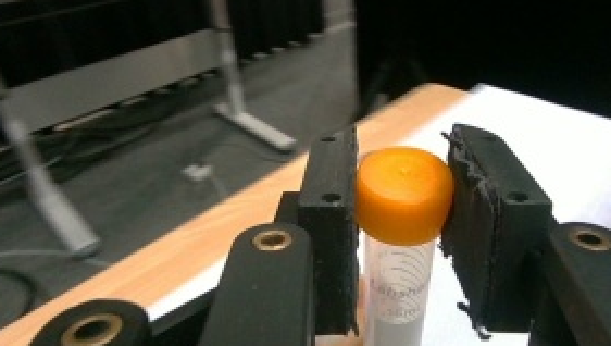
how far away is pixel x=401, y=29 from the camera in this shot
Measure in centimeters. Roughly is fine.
155

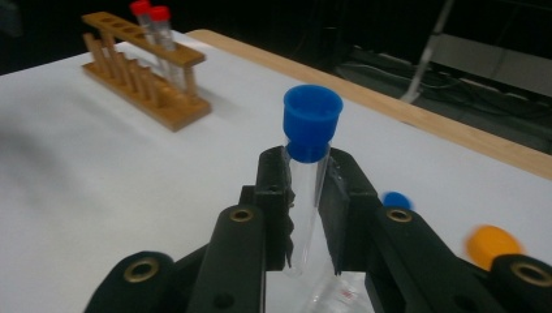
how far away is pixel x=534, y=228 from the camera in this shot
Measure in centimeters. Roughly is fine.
28

